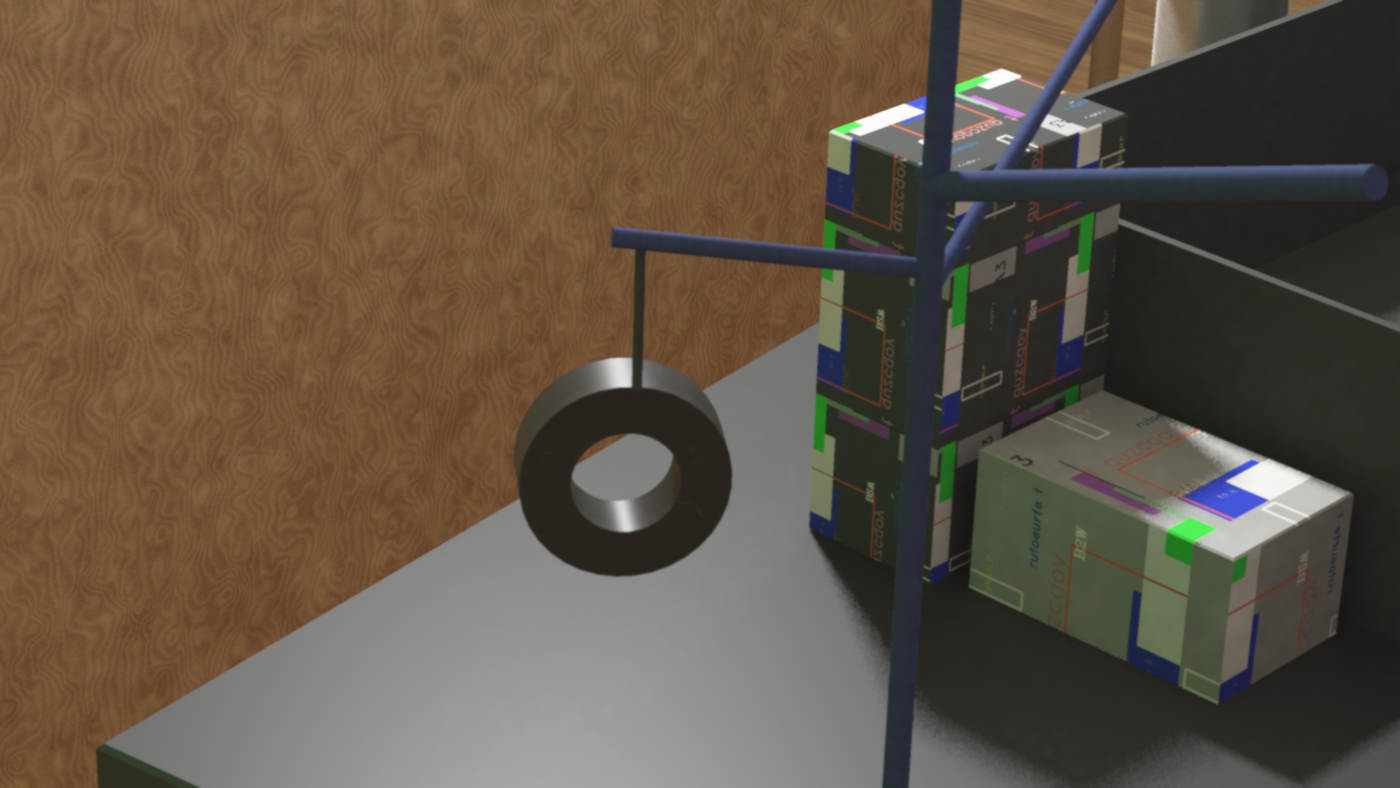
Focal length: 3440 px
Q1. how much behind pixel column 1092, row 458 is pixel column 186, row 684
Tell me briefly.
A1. Around 1.1 feet deeper.

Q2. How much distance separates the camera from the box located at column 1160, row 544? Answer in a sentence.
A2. Its depth is about 4.0 feet.

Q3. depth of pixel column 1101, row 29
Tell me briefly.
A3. Approximately 10.6 feet.

